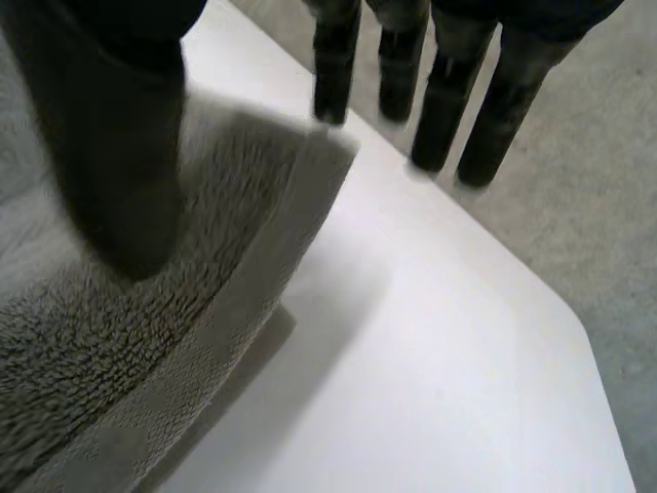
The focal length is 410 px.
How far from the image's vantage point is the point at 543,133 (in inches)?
19.99

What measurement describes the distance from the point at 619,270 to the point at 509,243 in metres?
0.138

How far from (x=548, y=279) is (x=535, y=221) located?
0.288ft

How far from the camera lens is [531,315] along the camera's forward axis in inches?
17.73

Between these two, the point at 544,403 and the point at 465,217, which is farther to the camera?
the point at 465,217

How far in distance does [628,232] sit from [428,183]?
10.12 inches

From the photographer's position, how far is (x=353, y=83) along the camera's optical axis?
57.7cm

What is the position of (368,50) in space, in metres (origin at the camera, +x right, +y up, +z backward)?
(0.060, 0.265, -0.556)

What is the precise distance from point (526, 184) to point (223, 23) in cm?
45.2

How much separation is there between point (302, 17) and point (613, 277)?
557 millimetres

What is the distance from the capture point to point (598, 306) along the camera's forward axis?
1.807 ft

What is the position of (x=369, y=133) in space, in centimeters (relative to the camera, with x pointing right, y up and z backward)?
(6.0, 15.1, -55.4)

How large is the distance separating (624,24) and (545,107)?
0.108 m

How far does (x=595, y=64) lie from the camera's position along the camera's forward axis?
0.463 m

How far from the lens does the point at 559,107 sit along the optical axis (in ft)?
1.612

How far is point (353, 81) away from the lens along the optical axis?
57.6 cm

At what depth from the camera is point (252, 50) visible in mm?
514

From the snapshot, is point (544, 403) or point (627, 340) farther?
point (627, 340)

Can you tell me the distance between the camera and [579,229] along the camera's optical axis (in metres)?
0.529

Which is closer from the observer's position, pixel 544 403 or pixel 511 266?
pixel 544 403

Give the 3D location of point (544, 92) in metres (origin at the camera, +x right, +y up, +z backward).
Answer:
(0.270, 0.184, -0.492)
